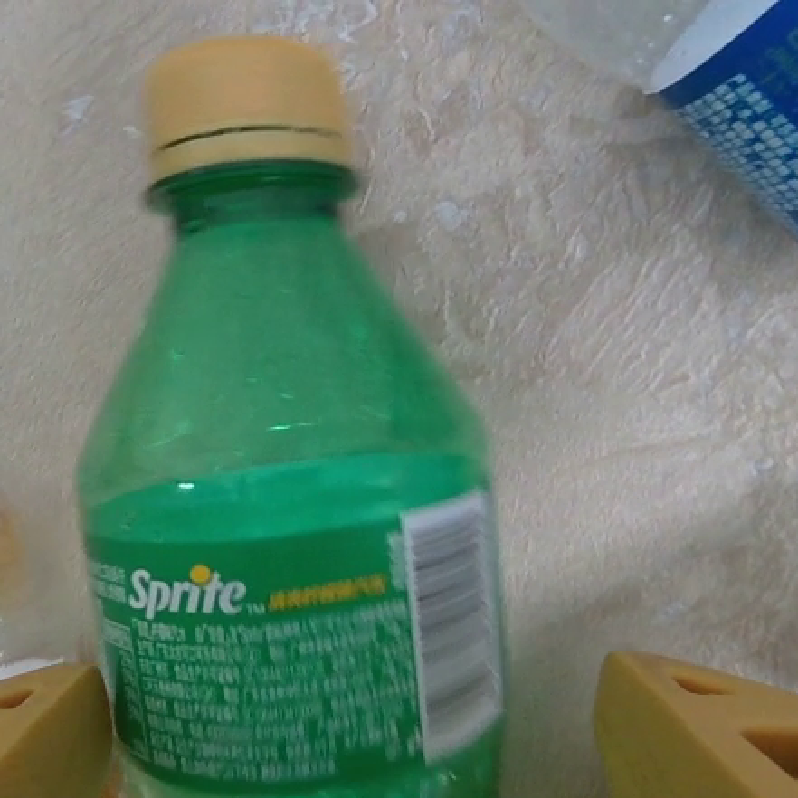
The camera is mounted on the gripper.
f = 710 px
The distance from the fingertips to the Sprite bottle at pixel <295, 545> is 1 in.
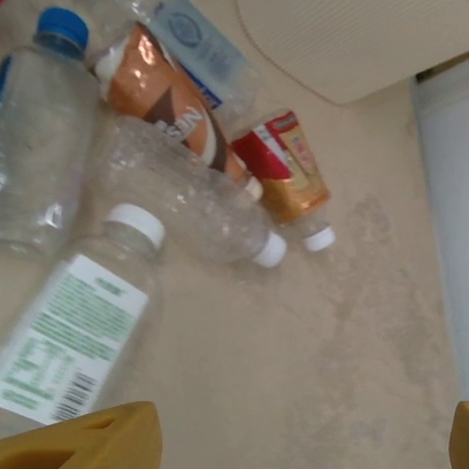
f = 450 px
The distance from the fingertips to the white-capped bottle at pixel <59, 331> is 8 in.
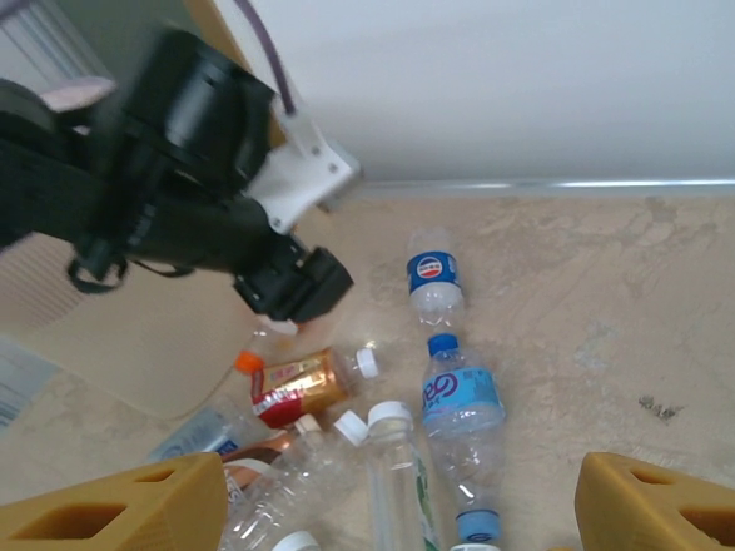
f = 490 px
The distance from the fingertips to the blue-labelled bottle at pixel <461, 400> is 13 in.
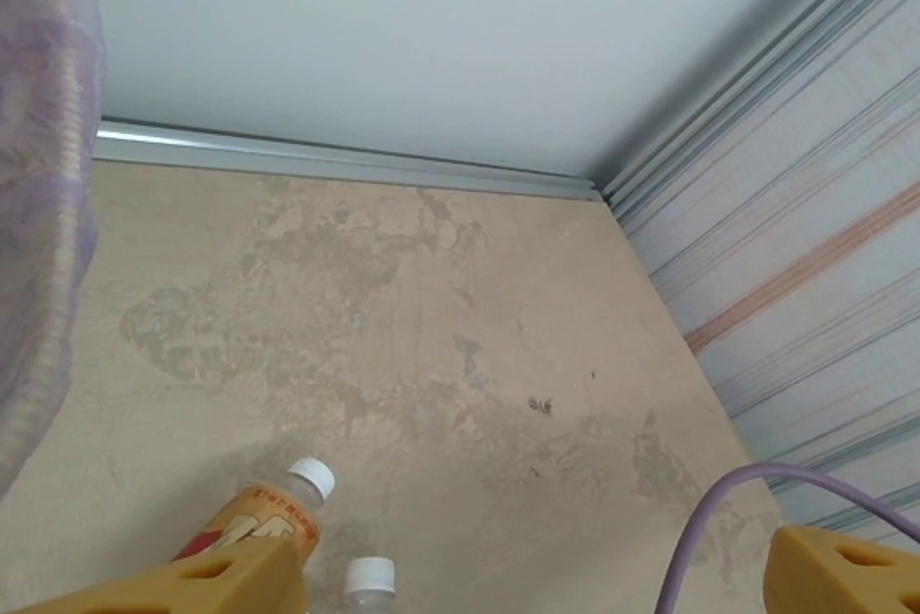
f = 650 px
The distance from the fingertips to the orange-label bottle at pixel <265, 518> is 12 in.
